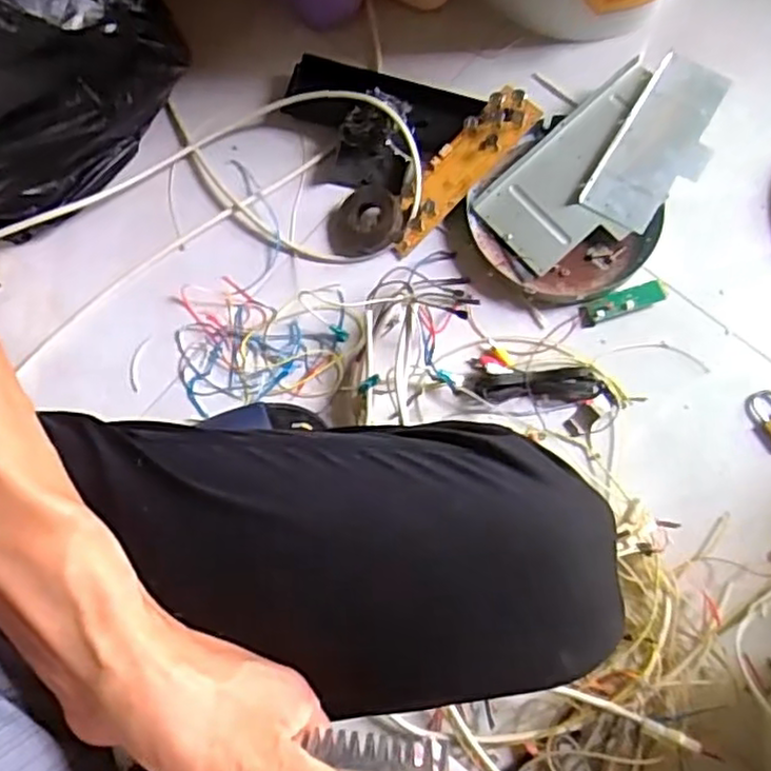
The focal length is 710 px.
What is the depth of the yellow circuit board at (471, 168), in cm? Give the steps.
Endpoints: (531, 101), (395, 250)
Physical size ≈ 21.2 cm
Size in the image = √((531 - 395)² + (250 - 101)²) = 202 px
Distance from the camera = focal length · physical size / size in the image = 710 · 21.2 / 202 = 74.5 cm
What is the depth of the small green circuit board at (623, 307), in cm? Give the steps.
Endpoints: (579, 317), (664, 288)
Physical size ≈ 9.2 cm
Size in the image = √((664 - 579)² + (317 - 288)²) = 90 px
Distance from the camera = focal length · physical size / size in the image = 710 · 9.2 / 90 = 72.6 cm
